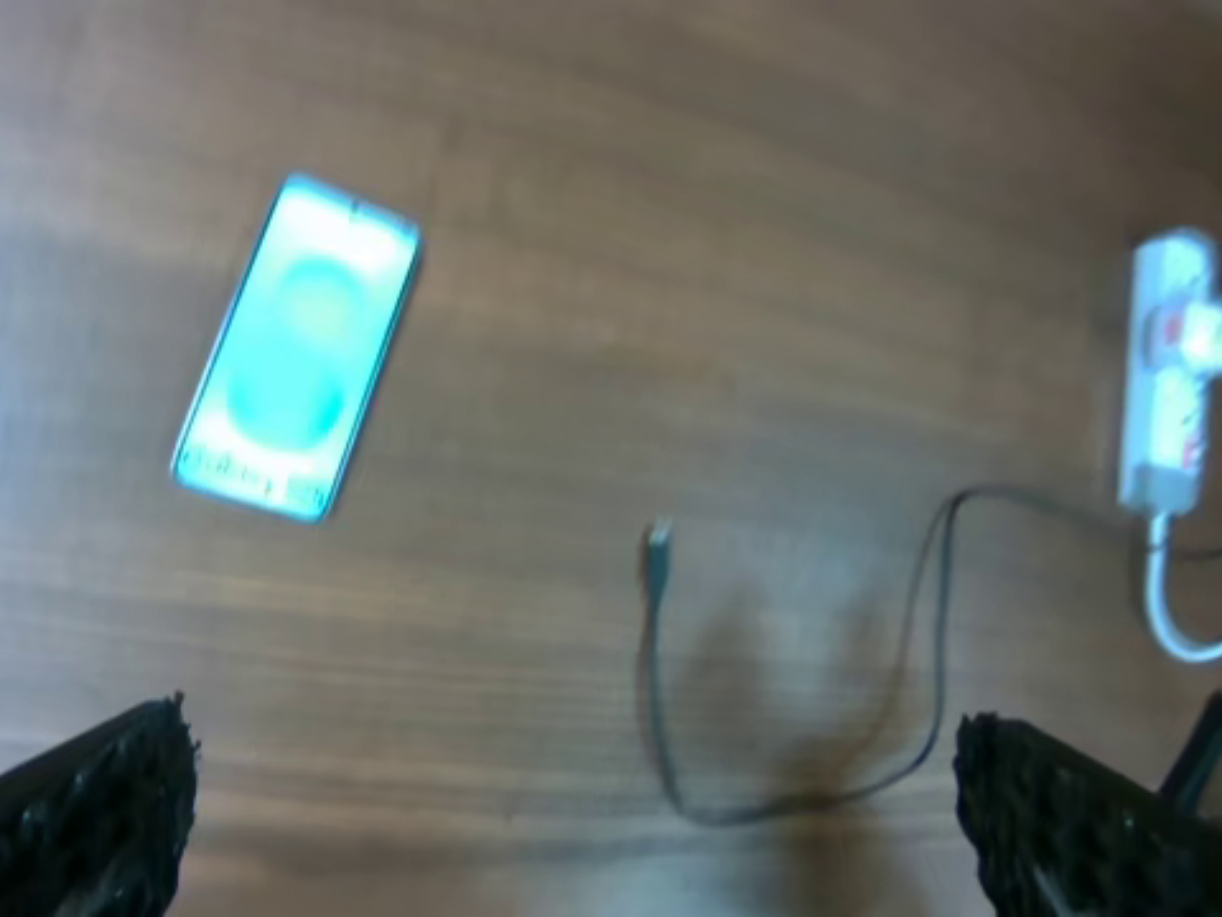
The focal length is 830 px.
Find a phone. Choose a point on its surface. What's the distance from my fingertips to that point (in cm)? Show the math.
Where the fingertips would meet: pixel (586, 753), depth ≈ 9.5 cm
Phone: pixel (296, 357), depth ≈ 38.5 cm
Forward = object depth - fingertip depth = 38.5 - 9.5 = 29.0 cm
Right of the fingertips ≈ -13.8 cm
Down from the fingertips ≈ -8.2 cm
Distance = sqrt(forward^2 + right^2 + down^2) = sqrt(29.0^2 + (-13.8)^2 + (-8.2)^2) = 33.1 cm
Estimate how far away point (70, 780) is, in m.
0.073
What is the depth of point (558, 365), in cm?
43.8
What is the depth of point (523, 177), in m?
0.436
